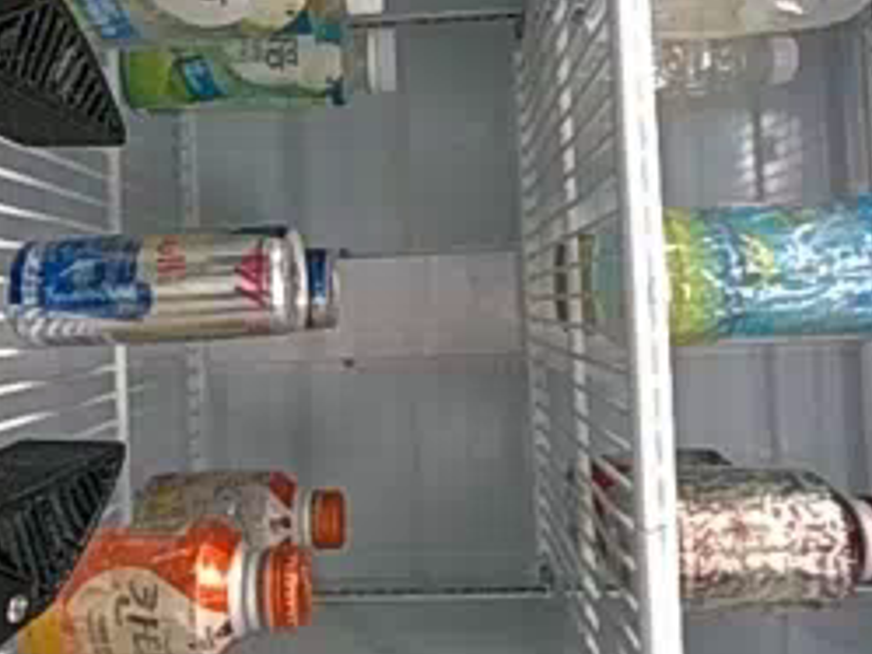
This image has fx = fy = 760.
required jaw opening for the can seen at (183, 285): 4.9 centimetres
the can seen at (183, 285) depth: 34.7 centimetres
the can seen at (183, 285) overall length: 13.8 centimetres
